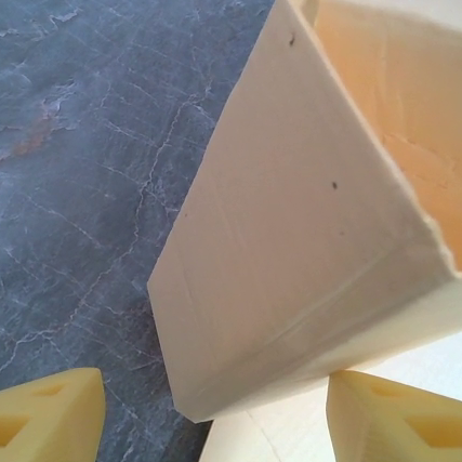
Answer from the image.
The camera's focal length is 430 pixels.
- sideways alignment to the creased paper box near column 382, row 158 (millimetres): 19 right
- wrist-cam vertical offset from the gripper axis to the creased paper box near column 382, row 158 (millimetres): 58 up
